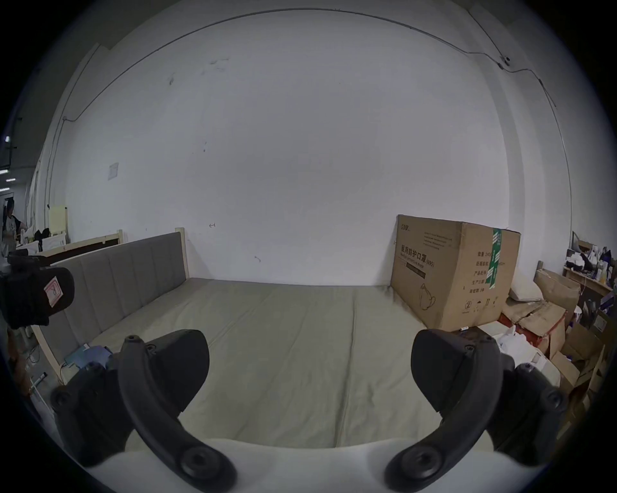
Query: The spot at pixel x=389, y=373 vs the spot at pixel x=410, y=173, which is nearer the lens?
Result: spot at pixel x=389, y=373
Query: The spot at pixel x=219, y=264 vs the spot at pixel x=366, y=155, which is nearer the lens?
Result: spot at pixel x=366, y=155
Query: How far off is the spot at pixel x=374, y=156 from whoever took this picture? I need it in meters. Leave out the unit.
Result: 1.026
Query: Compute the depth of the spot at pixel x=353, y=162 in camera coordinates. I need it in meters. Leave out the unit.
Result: 1.043
